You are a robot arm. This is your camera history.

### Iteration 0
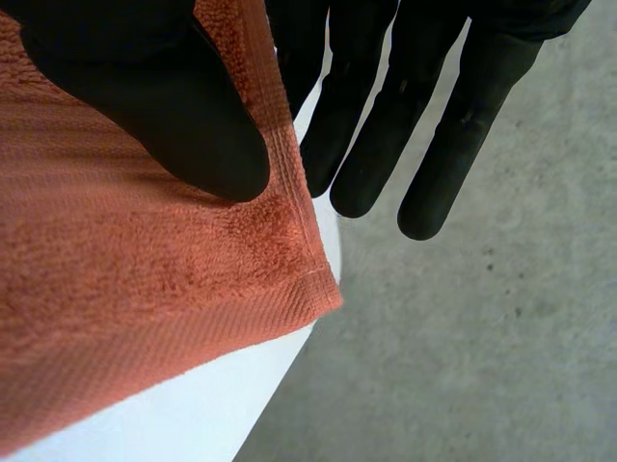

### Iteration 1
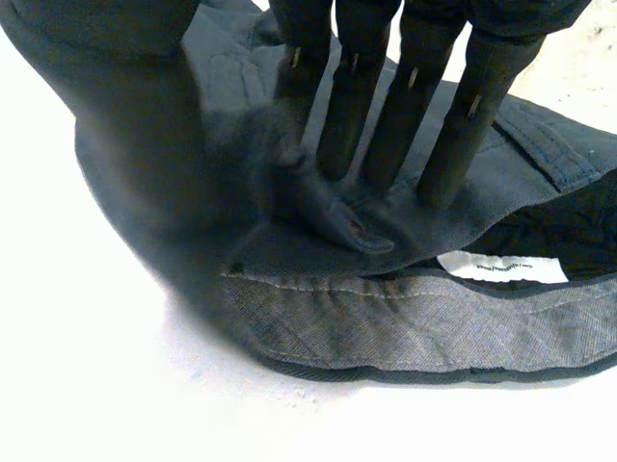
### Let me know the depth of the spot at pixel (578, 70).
0.552 m, roughly.

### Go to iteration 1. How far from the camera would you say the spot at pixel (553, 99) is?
Close to 0.579 m.

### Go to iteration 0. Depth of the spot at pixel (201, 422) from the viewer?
Depth: 0.228 m.

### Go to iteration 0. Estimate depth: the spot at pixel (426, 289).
It's 0.558 m away.

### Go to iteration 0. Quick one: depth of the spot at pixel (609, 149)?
Approximately 0.444 m.

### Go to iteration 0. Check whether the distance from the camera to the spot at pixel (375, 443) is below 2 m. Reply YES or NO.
YES

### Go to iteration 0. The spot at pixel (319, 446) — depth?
Maybe 0.698 m.

